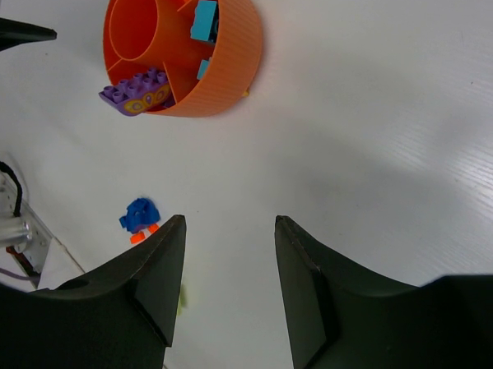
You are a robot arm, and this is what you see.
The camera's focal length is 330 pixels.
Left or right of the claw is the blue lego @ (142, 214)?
Left
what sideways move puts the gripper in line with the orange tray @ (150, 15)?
Left by 74 mm
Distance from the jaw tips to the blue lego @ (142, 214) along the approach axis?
164 mm
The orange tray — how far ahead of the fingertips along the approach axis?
226 mm
